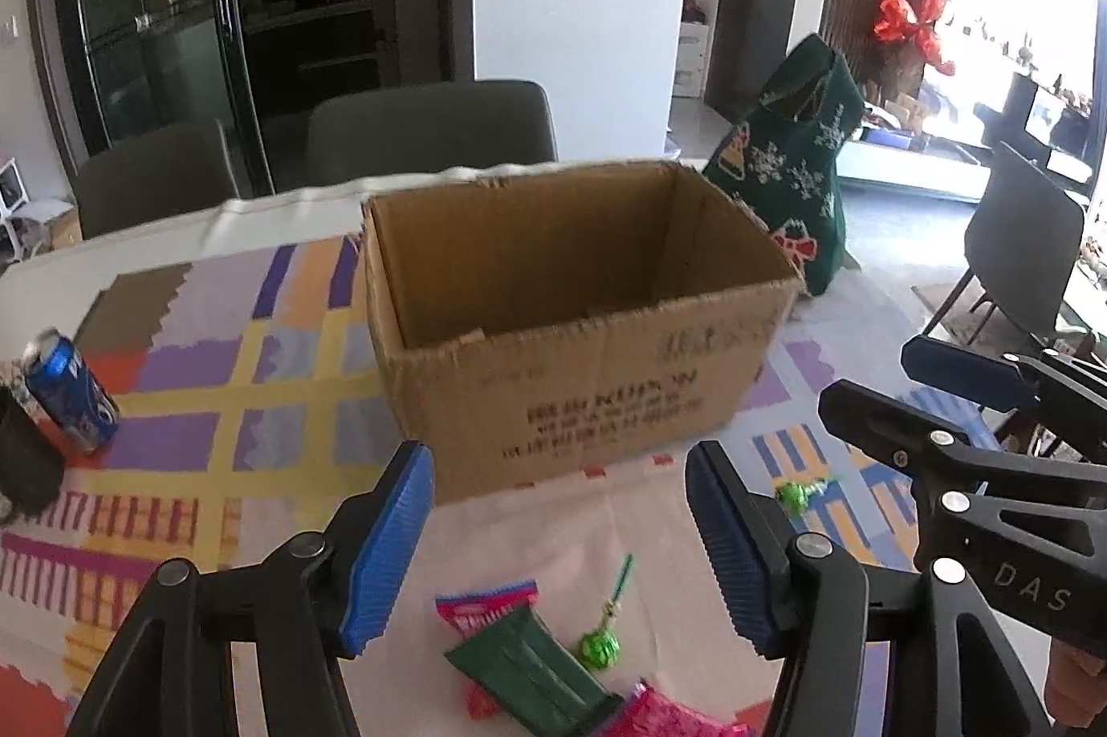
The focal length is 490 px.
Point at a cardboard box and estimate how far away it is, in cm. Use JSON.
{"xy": [558, 344], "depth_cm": 22.1}
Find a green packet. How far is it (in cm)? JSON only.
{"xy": [540, 684], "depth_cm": 19.9}
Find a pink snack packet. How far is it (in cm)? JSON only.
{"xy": [469, 612], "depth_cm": 23.0}
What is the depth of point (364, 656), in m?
0.221
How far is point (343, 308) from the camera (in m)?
0.439
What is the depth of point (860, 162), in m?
2.003
